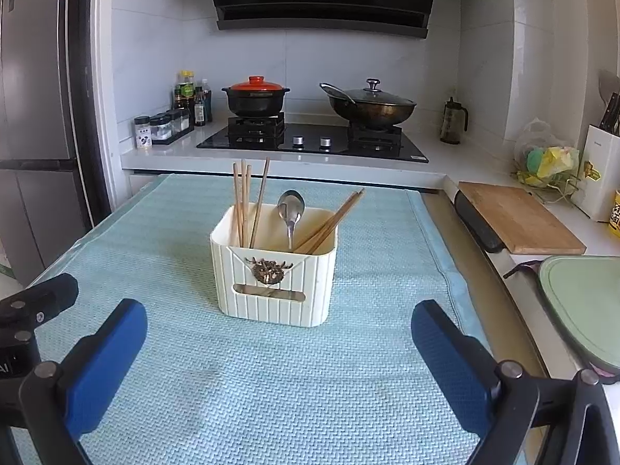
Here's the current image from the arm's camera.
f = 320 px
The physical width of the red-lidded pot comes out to 20.1 cm.
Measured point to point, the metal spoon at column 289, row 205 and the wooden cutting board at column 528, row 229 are 48.2 cm apart.
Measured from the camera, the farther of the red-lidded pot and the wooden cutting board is the red-lidded pot.
